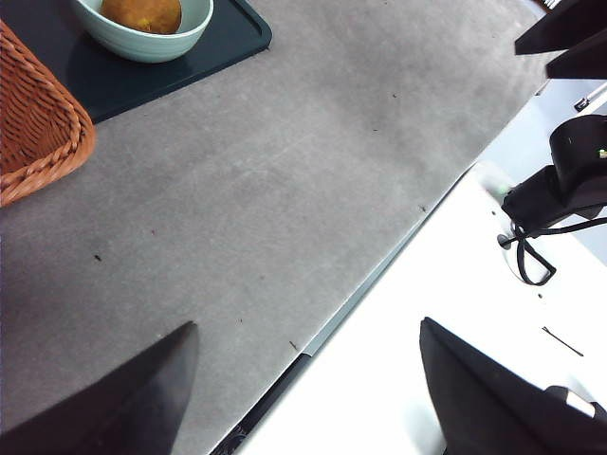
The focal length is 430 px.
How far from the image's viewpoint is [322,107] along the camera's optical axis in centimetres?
47.8

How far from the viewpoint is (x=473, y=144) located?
56.3 centimetres

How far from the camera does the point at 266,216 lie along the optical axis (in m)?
0.382

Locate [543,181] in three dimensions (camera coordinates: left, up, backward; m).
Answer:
(-0.252, 0.050, -0.468)

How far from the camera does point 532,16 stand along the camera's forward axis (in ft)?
2.749

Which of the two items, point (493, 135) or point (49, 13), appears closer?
point (49, 13)

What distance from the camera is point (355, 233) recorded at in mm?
414

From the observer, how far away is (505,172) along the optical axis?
0.562 m

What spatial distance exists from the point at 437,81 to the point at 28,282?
0.531 m

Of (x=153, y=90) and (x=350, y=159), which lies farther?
(x=350, y=159)

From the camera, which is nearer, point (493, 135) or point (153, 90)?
point (153, 90)

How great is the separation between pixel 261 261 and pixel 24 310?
0.166 m

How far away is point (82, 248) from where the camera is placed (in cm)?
30.7

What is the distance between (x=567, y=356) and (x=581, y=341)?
1.36 inches

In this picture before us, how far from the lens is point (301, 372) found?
0.329 m

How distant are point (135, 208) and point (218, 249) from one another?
0.234 feet

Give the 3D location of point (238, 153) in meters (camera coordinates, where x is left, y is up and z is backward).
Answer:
(0.067, 0.070, -0.401)
